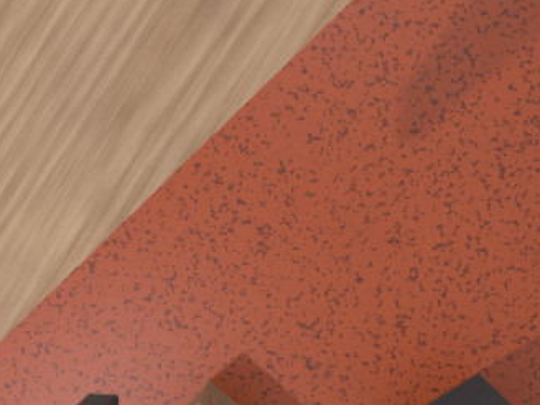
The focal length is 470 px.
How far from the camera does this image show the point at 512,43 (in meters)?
0.209

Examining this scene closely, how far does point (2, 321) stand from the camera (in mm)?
228

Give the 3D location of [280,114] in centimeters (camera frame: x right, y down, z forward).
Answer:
(0.5, -3.9, 21.6)

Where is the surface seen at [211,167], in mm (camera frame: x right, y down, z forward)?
(-26, -16, 218)

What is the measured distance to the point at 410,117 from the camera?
0.212 m

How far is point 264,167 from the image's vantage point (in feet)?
0.710

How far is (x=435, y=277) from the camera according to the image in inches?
8.33

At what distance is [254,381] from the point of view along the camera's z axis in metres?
0.217

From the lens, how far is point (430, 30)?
21.1cm

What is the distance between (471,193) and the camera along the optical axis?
210 mm

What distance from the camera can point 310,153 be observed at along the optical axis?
215mm
